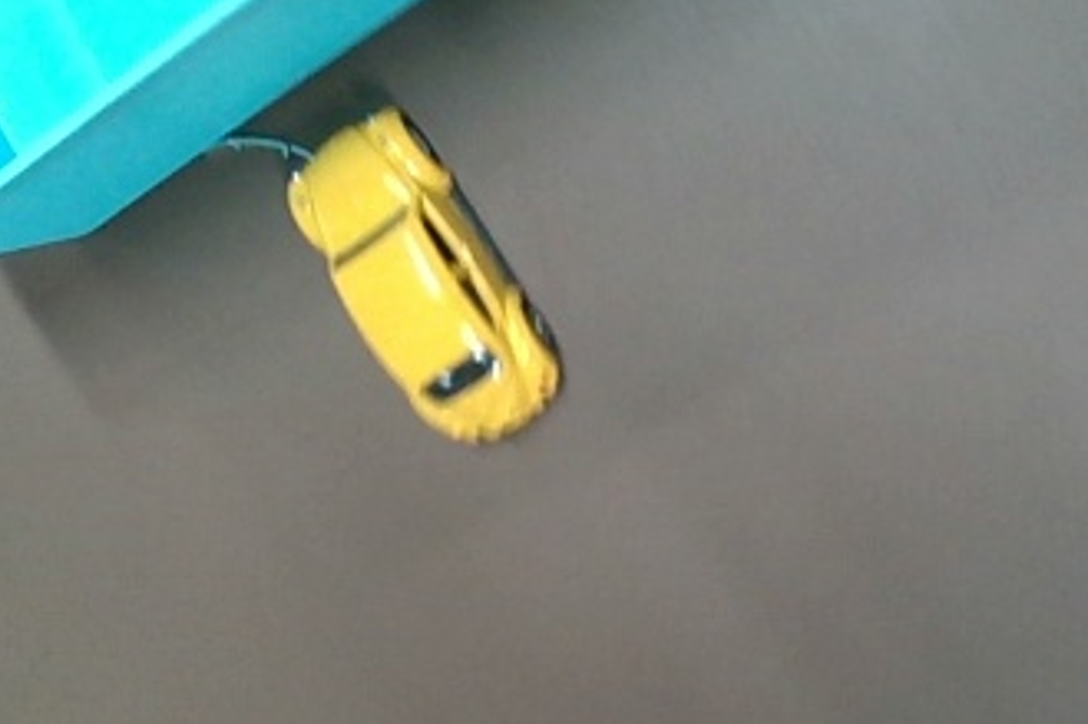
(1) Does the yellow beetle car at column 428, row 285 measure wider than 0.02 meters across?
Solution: Yes.
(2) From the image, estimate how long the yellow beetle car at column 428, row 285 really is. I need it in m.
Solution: 0.109
